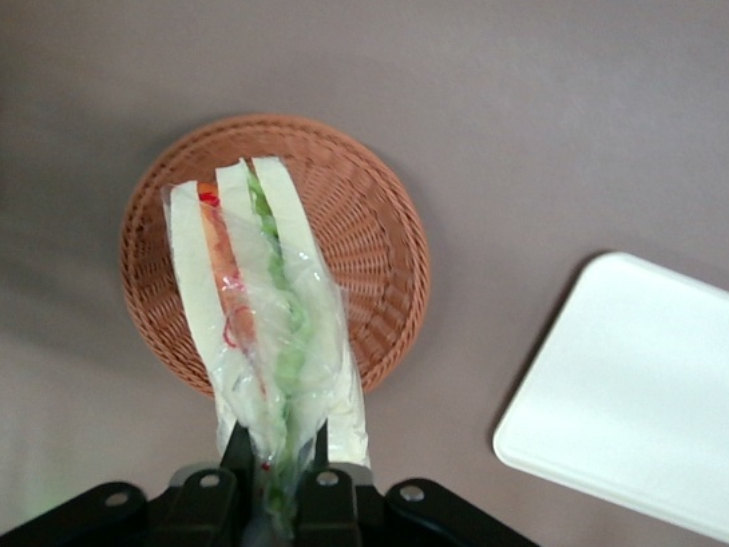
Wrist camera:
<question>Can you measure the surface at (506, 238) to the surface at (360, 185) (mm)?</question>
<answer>about 156mm</answer>
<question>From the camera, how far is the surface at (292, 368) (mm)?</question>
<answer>about 142mm</answer>
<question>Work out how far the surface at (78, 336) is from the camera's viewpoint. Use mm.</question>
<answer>about 570mm</answer>
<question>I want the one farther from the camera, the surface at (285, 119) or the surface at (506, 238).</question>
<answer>the surface at (506, 238)</answer>
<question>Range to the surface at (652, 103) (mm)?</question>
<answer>about 476mm</answer>
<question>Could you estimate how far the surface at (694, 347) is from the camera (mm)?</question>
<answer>about 547mm</answer>
